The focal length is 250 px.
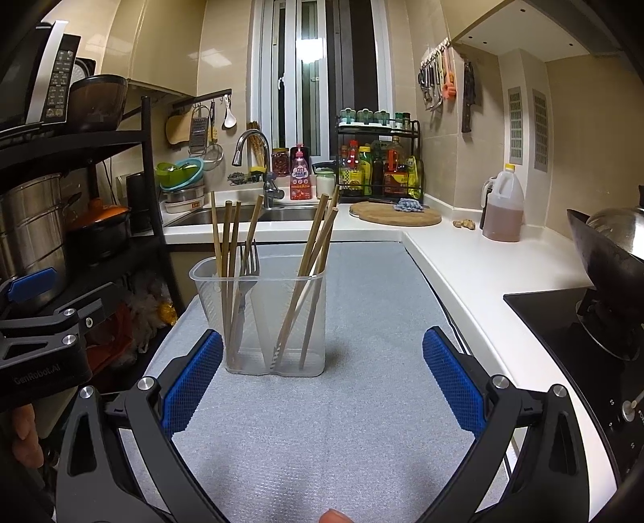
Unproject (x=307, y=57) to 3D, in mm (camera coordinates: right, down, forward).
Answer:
(-82, -1156, 1028)

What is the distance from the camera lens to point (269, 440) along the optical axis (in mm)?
214

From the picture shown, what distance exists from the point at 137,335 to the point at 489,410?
965 millimetres

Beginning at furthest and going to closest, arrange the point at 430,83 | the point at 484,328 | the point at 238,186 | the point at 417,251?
the point at 238,186 > the point at 430,83 > the point at 417,251 > the point at 484,328

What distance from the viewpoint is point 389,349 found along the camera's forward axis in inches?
13.50

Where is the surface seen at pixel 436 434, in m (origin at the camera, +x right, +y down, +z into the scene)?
(0.128, 0.191, 0.205)

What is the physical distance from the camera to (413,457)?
0.604ft

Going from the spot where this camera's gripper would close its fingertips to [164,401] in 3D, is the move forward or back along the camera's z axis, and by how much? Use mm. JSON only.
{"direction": "back", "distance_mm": 67}

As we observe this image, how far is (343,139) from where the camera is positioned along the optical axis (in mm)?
1085

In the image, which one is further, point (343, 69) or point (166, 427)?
point (343, 69)

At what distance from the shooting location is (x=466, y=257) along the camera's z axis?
520mm

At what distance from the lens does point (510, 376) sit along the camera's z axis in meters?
0.202

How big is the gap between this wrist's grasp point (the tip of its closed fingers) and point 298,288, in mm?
126

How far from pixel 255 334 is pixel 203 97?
1.384 meters

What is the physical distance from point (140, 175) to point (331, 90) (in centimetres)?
103.5

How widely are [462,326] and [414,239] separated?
1.102 ft

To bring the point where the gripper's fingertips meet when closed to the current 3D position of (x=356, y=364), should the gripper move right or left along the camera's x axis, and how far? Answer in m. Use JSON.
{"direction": "right", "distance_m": 0.047}

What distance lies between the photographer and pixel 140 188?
747mm

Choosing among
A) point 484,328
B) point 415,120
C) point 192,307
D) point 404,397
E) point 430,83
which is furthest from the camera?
point 415,120

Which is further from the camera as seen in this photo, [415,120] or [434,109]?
[415,120]

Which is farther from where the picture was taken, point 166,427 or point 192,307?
point 192,307

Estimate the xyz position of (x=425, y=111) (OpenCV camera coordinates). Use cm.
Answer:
(47.5, -69.6, 90.2)

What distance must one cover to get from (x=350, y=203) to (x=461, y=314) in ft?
2.729

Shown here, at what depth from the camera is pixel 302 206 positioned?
3.691 feet

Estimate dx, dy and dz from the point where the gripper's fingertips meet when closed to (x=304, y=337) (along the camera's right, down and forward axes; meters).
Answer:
(-0.022, 0.051, 0.156)

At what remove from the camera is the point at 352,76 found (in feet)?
3.457

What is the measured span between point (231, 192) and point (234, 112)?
1.470 feet
